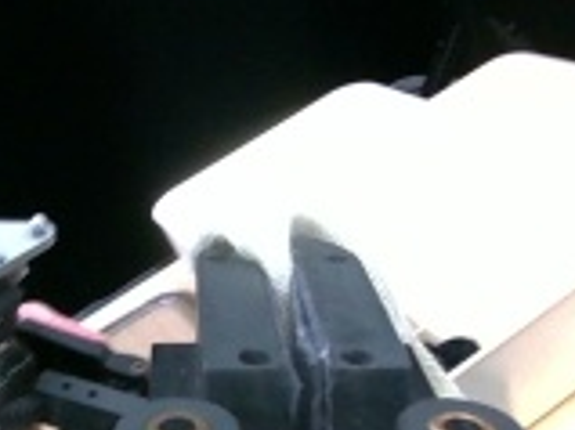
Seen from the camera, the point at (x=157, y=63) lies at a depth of 1.39 meters.
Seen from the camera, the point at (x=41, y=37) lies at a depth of 1.25 meters.
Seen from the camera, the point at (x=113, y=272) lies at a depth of 1.47 meters.
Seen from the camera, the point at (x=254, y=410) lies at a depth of 0.08 meters.
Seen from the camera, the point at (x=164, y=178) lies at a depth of 1.47 meters.
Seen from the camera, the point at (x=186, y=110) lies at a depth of 1.45 meters.
